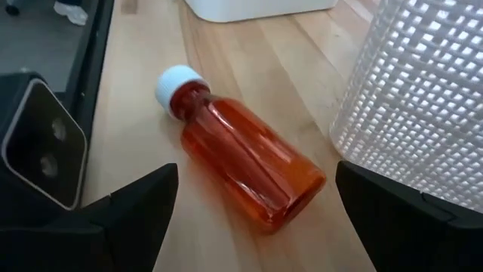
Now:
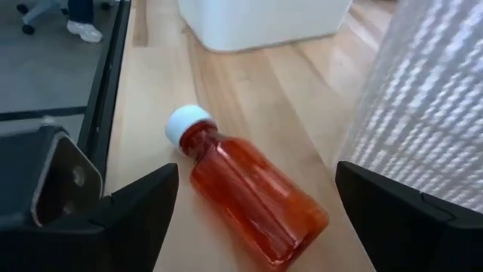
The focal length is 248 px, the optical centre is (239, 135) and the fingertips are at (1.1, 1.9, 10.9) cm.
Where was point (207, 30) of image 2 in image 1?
[199, 2]
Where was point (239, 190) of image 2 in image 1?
[232, 149]
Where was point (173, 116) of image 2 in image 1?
[162, 77]
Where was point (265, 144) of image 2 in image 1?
[259, 112]
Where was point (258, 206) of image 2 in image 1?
[253, 166]
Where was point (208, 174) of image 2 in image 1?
[200, 135]
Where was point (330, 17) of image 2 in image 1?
out of view
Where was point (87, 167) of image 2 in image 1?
[69, 123]
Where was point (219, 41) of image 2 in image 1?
[211, 12]
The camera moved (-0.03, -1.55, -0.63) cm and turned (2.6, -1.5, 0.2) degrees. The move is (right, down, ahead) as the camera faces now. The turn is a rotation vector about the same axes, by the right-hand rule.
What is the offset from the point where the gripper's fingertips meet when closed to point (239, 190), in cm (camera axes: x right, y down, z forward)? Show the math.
Same point in image 1: (232, 149)
Lens distortion: small
Corrected for the turn = (232, 149) rotated by (-2.6, 1.5, -0.2) degrees = (239, 160)
Disparity in y = 160 − 190 = -30 px
Pixels from centre = 160 − 135 = 25 px
Depth = (focal length × move down − pixels from centre × move ahead) / disparity = (248 × (-1.55) − 25 × (-0.63)) / (-30) = (-384.4 − (-15.75)) / (-30) = -368.65 / (-30) = 12.3 cm
Right of the camera = (x − centre x) × depth / focal length = (239 − 239) × 12.3 / 248 = 0.0 cm
Down from the camera = (y − centre y) × depth / focal length = (190 − 135) × 12.3 / 248 = 2.7 cm
From the fingertips = (right, down, depth) − fingertips = (0.0, 2.7, 12.3) − (1.1, 1.9, 10.9) = (-1.1, 0.8, 1.4) cm
Between the fingers? maybe
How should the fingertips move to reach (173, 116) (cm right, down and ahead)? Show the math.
Same point in image 1: (162, 77)
Lens distortion: small
Corrected for the turn = (162, 77) rotated by (-2.6, 1.5, -0.2) degrees = (170, 89)
Disparity in y = 89 − 116 = -27 px
Pixels from centre = 89 − 135 = -46 px
Depth = (focal length × move down − pixels from centre × move ahead) / disparity = (248 × (-1.55) − (-46) × (-0.63)) / (-27) = (-384.4 − 28.98) / (-27) = -413.38 / (-27) = 15.3 cm
Right of the camera = (x − centre x) × depth / focal length = (173 − 239) × 15.3 / 248 = -4.1 cm
Down from the camera = (y − centre y) × depth / focal length = (116 − 135) × 15.3 / 248 = -1.2 cm
From the fingertips = (right, down, depth) − fingertips = (-4.1, -1.2, 15.3) − (1.1, 1.9, 10.9) = (-5.2, -3.1, 4.4) cm
Between the fingers? no
